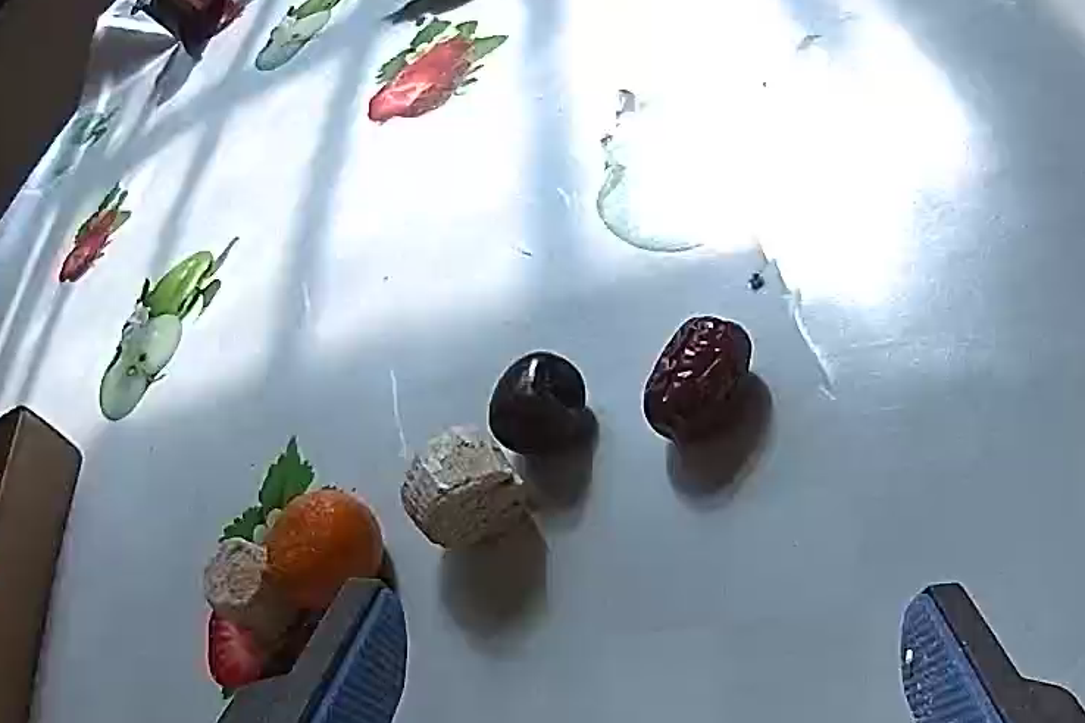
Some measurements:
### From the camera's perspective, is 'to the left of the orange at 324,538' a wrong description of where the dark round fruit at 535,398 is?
Yes

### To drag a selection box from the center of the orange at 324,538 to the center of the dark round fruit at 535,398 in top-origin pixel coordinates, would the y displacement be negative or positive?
Negative

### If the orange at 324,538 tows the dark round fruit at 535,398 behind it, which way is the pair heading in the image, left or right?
Left

